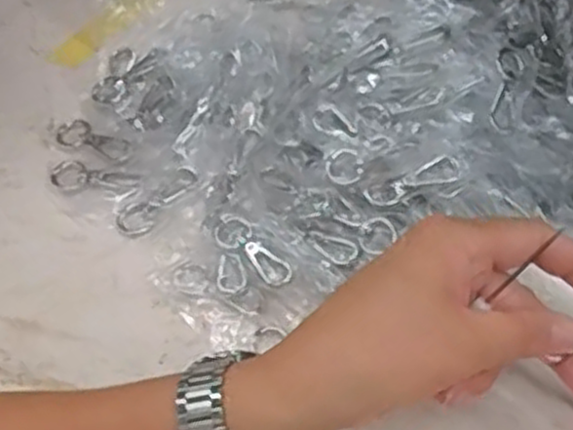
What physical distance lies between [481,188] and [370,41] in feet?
0.378

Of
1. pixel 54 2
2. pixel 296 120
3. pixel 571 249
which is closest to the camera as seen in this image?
pixel 571 249

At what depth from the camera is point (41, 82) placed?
568 mm

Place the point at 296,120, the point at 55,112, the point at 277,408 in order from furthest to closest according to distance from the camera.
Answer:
the point at 55,112 > the point at 296,120 > the point at 277,408

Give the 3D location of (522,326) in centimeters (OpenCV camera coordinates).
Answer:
(10.7, 5.0, 33.6)

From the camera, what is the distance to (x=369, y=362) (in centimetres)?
32.2

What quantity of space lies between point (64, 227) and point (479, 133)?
10.20 inches

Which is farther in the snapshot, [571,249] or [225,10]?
[225,10]

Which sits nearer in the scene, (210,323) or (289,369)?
(289,369)

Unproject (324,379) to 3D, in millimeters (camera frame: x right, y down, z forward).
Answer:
(16, 70, 324)

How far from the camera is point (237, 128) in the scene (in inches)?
19.63

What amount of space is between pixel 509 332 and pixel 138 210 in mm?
254

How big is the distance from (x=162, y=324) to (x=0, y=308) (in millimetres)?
97

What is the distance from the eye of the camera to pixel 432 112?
46.1cm

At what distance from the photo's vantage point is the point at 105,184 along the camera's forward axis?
0.504 meters

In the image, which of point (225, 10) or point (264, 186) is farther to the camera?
point (225, 10)

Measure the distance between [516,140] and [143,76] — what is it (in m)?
0.250

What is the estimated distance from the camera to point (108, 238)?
487 millimetres

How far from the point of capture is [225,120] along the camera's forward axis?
1.642 feet

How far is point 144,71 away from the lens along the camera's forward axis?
53.9 centimetres

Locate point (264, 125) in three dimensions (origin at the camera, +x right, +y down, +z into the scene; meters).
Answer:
(-0.013, -0.056, 0.502)

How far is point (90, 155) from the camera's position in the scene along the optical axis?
0.519m

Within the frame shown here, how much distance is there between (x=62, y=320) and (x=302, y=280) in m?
0.141
